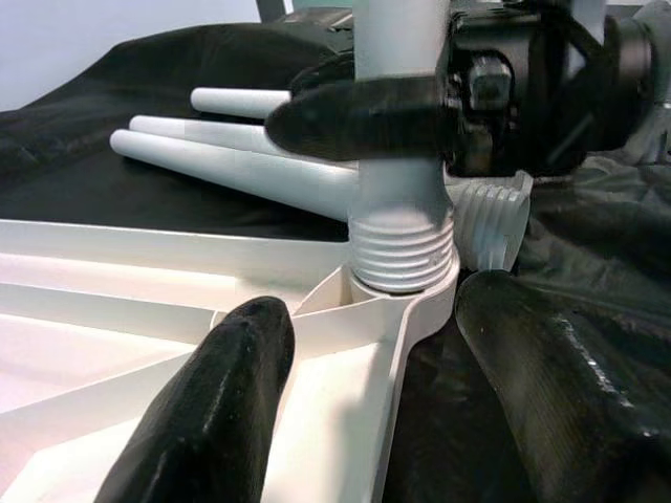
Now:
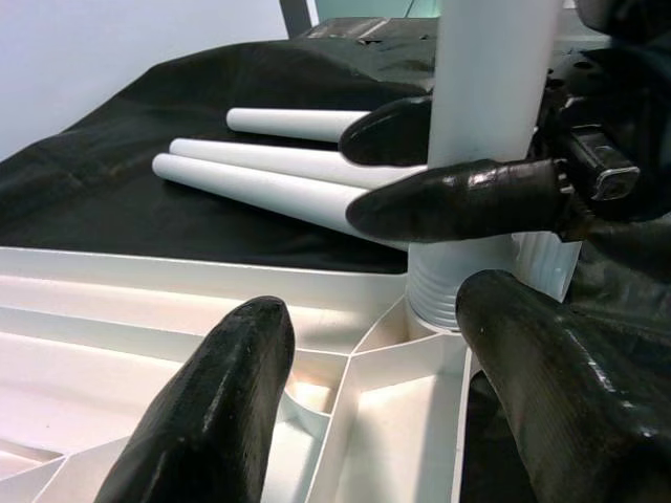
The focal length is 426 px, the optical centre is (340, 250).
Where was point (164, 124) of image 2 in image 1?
[126, 102]
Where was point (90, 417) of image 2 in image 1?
[27, 386]
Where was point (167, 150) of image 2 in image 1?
[126, 126]
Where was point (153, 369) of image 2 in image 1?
[97, 338]
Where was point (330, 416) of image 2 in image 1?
hidden
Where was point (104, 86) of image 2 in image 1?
[65, 62]
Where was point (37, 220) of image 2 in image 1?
out of view
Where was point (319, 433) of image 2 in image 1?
hidden
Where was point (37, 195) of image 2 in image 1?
out of view
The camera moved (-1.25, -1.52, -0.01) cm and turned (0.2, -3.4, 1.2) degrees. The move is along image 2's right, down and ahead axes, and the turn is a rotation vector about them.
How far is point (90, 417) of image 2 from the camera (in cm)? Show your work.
Same point in image 1: (27, 386)
Lens distortion: small
Corrected for the turn = (27, 386) rotated by (-0.2, 3.4, -1.2) degrees = (67, 388)
Parallax in y = 388 − 417 = -29 px
Pixels from centre = 388 − 250 = 138 px
Depth = (focal length × move down − pixels from centre × move ahead) / parallax = (426 × (-1.52) − 138 × (-0.01)) / (-29) = (-647.52 − (-1.38)) / (-29) = -646.14 / (-29) = 22.3 cm
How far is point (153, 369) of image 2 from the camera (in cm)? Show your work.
Same point in image 1: (97, 338)
Lens distortion: small
Corrected for the turn = (97, 338) rotated by (-0.2, 3.4, -1.2) degrees = (131, 341)
Parallax in y = 341 − 369 = -28 px
Pixels from centre = 341 − 250 = 91 px
Depth = (focal length × move down − pixels from centre × move ahead) / parallax = (426 × (-1.52) − 91 × (-0.01)) / (-28) = (-647.52 − (-0.91)) / (-28) = -646.61 / (-28) = 23.1 cm
